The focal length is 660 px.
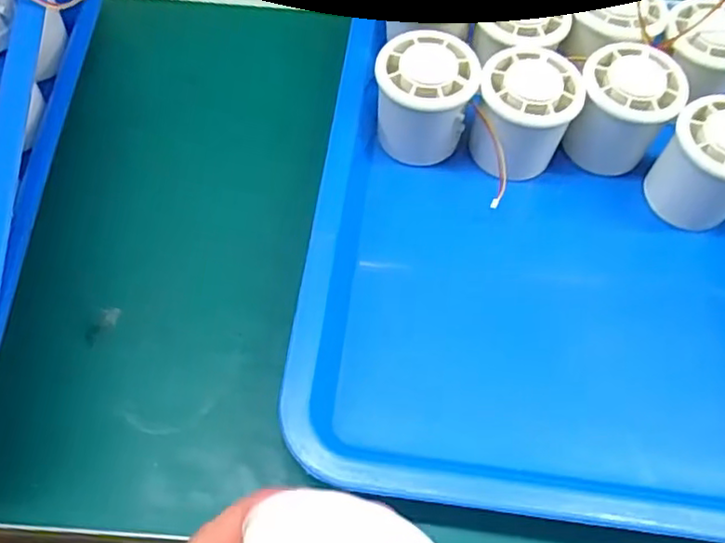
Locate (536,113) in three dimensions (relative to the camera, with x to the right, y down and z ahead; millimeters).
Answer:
(94, -85, 355)

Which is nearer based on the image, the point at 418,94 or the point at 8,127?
the point at 8,127

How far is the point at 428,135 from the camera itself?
0.374m

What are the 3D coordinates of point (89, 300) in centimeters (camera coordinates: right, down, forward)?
(-14.4, 1.5, 34.8)

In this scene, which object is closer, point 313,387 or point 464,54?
point 313,387

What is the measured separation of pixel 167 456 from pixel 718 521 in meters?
0.247

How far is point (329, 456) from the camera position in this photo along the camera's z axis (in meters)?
0.286

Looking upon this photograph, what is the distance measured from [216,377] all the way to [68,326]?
0.080 m

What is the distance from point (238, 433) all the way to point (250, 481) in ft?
0.082

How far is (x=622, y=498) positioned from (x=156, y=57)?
0.380m

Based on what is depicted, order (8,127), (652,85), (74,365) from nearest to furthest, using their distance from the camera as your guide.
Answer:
1. (8,127)
2. (74,365)
3. (652,85)

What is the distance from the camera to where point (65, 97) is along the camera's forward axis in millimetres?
386

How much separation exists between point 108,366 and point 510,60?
0.272 metres

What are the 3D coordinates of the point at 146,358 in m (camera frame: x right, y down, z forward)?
(-0.112, 0.045, 0.341)

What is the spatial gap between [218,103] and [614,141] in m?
0.246

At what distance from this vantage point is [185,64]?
1.448 ft

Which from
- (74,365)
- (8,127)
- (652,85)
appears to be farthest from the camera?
(652,85)

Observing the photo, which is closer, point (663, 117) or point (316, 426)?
point (316, 426)

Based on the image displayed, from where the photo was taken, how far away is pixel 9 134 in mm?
284

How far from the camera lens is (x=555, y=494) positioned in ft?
0.984

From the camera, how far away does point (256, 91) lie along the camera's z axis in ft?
1.438

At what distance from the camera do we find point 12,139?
0.284m

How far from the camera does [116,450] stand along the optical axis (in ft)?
1.037
